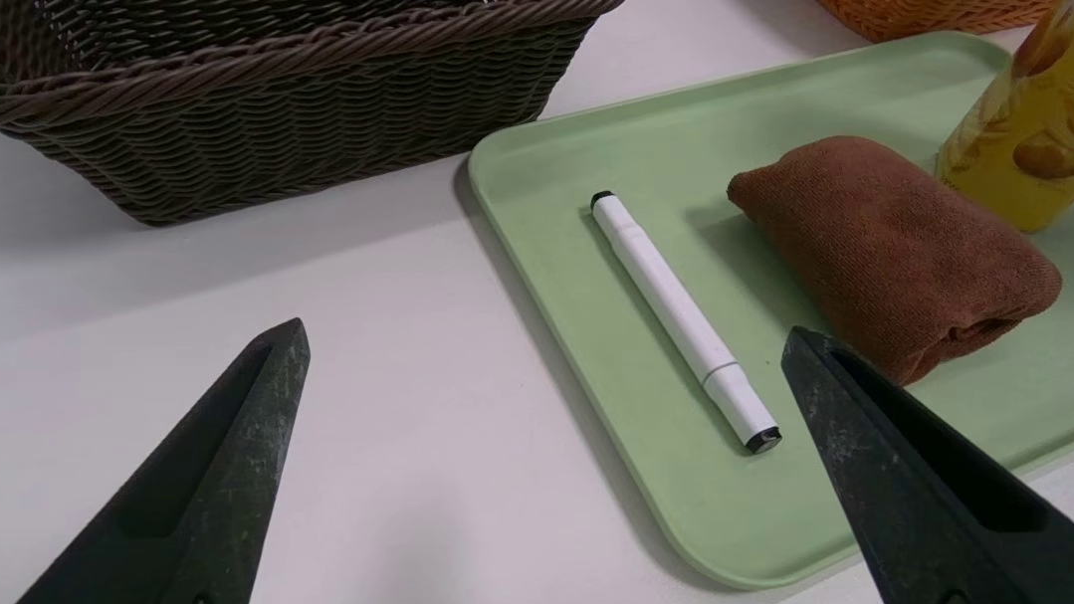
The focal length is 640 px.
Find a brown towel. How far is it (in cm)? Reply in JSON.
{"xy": [926, 277], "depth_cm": 25.7}
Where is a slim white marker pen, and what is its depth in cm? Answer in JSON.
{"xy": [718, 371], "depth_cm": 26.9}
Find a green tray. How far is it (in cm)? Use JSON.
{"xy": [1032, 396], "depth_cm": 28.3}
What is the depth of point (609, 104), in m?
0.37
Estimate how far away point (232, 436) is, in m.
0.09
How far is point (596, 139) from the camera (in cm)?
37.2
